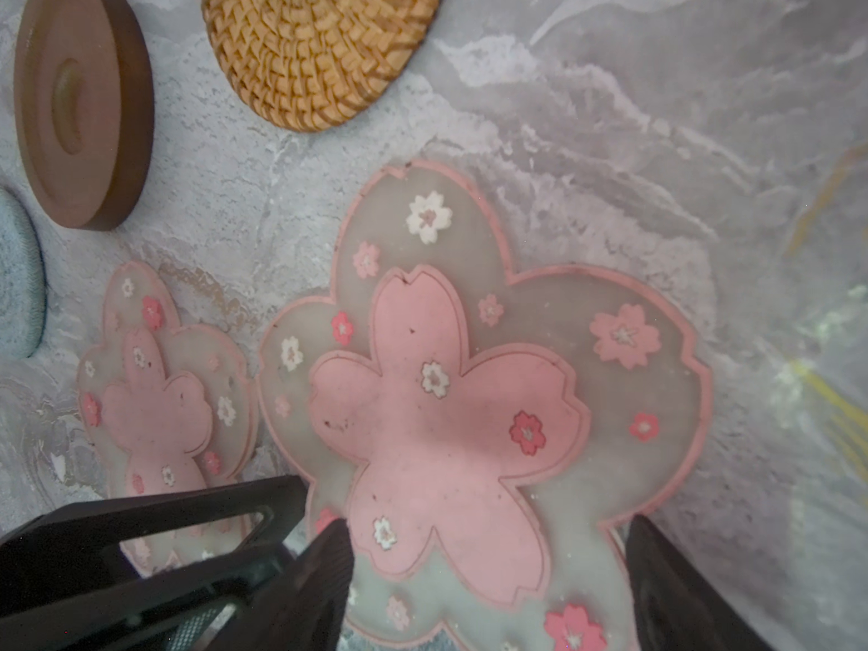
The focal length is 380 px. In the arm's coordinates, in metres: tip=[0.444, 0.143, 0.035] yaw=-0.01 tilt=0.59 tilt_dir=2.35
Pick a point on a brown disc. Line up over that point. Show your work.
Brown disc: at (83, 73)
Where the gripper would land: (506, 505)
Offset right in the picture ≈ -0.206 m
Offset up in the picture ≈ 0.154 m
Picture right, in the arm's axes = (cos(yaw), sin(yaw)) = (cos(-0.01), sin(-0.01)) = (1.000, -0.010)
Picture up, in the arm's axes = (-sin(yaw), cos(yaw)) = (0.010, 1.000)
Move = offset right × picture right + offset up × picture up = -0.206 × (1.000, -0.010) + 0.154 × (0.010, 1.000) = (-0.204, 0.156) m
New position = tip + move = (0.444, 0.143) + (-0.204, 0.156) = (0.240, 0.299) m
Length of the move = √((-0.204)² + 0.156²) = 0.257 m
Lined up before moving (within 0.02 m)? 0.257 ≥ 0.02, so no
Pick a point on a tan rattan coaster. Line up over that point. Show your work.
Tan rattan coaster: at (310, 57)
Where the gripper would land: (506, 505)
Offset right in the picture ≈ -0.064 m
Offset up in the picture ≈ 0.128 m
Picture right, in the arm's axes = (cos(yaw), sin(yaw)) = (cos(-0.01), sin(-0.01)) = (1.000, -0.010)
Picture up, in the arm's axes = (-sin(yaw), cos(yaw)) = (0.010, 1.000)
Move = offset right × picture right + offset up × picture up = -0.064 × (1.000, -0.010) + 0.128 × (0.010, 1.000) = (-0.063, 0.129) m
New position = tip + move = (0.444, 0.143) + (-0.063, 0.129) = (0.381, 0.272) m
Length of the move = √((-0.063)² + 0.129²) = 0.144 m
Lined up before moving (within 0.02 m)? 0.144 ≥ 0.02, so no
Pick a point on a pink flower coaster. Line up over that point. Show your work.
Pink flower coaster: at (488, 413)
Where the gripper would land: (506, 505)
Offset right in the picture ≈ -0.005 m
Offset up in the picture ≈ 0.025 m
Picture right, in the arm's axes = (cos(yaw), sin(yaw)) = (cos(-0.01), sin(-0.01)) = (1.000, -0.010)
Picture up, in the arm's axes = (-sin(yaw), cos(yaw)) = (0.010, 1.000)
Move = offset right × picture right + offset up × picture up = -0.005 × (1.000, -0.010) + 0.025 × (0.010, 1.000) = (-0.005, 0.025) m
New position = tip + move = (0.444, 0.143) + (-0.005, 0.025) = (0.439, 0.168) m
Length of the move = √((-0.005)² + 0.025²) = 0.025 m
Lined up before moving (within 0.02 m)? 0.025 ≥ 0.02, so no
